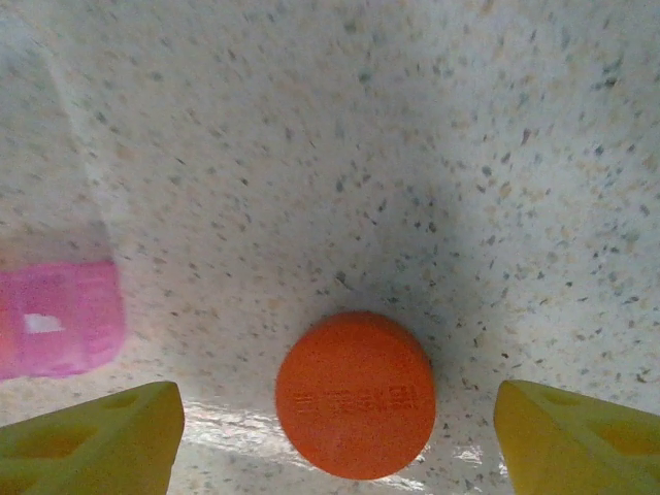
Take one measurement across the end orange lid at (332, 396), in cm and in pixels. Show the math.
Actual size ≈ 4.9 cm
Edge pixels: (275, 396), (434, 396)
Apparent size = 434 − 275 = 159 px
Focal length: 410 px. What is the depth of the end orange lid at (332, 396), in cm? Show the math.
Depth = focal length × actual size ÷ apparent size = 410 × 4.9 ÷ 159 = 12.6 cm
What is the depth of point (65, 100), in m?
0.157
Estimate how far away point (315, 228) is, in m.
0.141
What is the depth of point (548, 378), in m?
0.129
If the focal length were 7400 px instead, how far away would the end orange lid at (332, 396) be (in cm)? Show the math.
Depth = focal length × actual size ÷ apparent size = 7400 × 4.9 ÷ 159 = 228.1 cm
